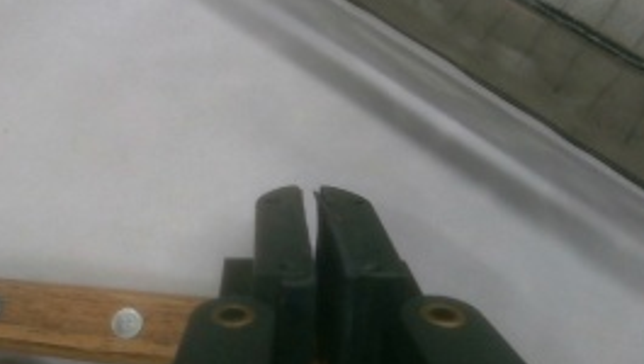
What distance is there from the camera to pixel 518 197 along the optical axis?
13.0cm

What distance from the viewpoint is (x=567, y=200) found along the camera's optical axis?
130 millimetres

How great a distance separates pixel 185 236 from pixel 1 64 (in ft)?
0.234

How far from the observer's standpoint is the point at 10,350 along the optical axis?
0.095 meters

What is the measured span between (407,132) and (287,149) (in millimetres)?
30

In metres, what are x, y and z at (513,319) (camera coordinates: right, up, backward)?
(0.041, -0.030, -0.118)

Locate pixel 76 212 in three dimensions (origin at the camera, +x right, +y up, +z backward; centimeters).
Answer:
(-5.8, -0.7, -11.9)

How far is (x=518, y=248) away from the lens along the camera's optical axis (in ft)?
0.409

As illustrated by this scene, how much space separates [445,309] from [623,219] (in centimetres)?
7.9

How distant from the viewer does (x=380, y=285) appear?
0.073 m

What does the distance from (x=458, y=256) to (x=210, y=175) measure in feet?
0.197

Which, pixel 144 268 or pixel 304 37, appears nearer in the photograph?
pixel 144 268

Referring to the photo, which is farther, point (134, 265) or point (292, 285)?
point (134, 265)

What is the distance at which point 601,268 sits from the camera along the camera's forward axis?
124mm

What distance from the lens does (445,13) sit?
126 mm

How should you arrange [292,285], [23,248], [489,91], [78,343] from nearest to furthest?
[292,285] < [78,343] < [23,248] < [489,91]

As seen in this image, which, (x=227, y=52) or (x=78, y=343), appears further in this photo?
(x=227, y=52)

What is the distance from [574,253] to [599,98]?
1.36 inches

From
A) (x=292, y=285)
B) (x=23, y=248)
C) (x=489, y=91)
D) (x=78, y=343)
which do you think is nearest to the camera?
(x=292, y=285)

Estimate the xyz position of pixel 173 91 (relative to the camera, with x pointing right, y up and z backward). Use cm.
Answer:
(-3.8, 2.4, -13.4)

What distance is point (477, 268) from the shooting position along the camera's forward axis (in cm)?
12.2

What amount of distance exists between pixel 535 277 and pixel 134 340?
0.087 meters

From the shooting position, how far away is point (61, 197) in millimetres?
120
